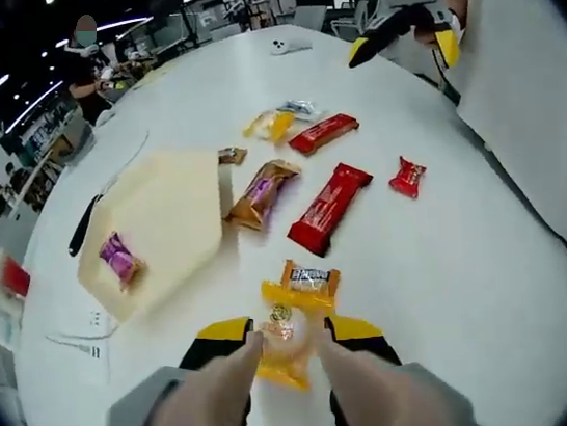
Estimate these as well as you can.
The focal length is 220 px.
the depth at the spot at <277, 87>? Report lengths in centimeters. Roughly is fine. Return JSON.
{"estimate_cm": 37}
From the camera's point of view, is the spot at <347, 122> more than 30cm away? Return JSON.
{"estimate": false}
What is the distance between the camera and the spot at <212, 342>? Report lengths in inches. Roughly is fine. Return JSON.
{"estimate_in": 3}
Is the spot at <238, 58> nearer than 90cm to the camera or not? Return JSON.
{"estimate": true}
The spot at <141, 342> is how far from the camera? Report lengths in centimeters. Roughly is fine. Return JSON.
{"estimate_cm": 15}
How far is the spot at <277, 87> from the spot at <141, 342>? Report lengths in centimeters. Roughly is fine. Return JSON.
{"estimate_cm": 44}
